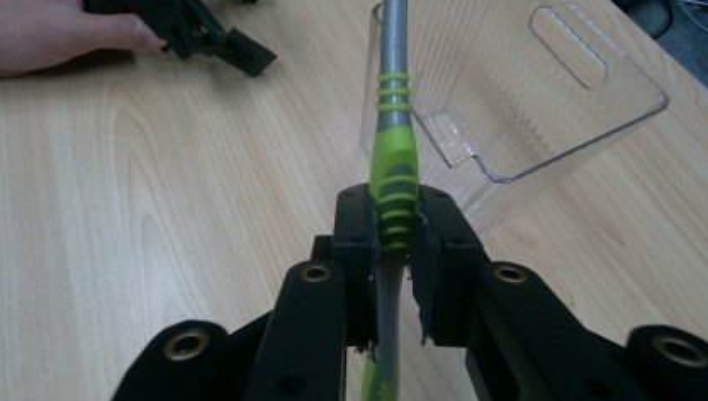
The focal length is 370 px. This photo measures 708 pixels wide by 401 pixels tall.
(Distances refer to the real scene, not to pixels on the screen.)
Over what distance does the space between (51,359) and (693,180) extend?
445 mm

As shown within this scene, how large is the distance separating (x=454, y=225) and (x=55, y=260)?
237 mm

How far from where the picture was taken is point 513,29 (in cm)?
21.1

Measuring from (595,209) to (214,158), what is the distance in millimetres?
273

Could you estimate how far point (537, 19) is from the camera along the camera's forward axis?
19.7 centimetres

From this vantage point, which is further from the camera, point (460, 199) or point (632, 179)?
point (632, 179)

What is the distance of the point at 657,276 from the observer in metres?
0.246

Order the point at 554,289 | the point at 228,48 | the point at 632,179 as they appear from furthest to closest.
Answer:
the point at 632,179
the point at 228,48
the point at 554,289

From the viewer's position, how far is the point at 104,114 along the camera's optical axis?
0.261m

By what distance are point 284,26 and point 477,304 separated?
0.314m

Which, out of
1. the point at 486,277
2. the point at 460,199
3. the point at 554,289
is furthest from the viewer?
the point at 554,289

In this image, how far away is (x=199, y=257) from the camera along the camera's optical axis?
22.2 centimetres

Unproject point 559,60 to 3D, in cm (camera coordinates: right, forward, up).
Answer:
(10.9, 19.4, 7.4)

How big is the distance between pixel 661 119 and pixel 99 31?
44.0cm

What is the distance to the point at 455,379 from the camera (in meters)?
0.205

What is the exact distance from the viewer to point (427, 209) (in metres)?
0.091

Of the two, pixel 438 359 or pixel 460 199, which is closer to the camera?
pixel 460 199

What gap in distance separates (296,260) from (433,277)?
15.8 centimetres

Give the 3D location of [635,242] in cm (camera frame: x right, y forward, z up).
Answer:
(19.7, 25.6, -2.9)

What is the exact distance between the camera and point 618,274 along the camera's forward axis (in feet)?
0.799

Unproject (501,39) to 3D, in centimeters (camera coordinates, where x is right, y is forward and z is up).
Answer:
(8.9, 22.1, 9.7)

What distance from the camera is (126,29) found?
243 millimetres
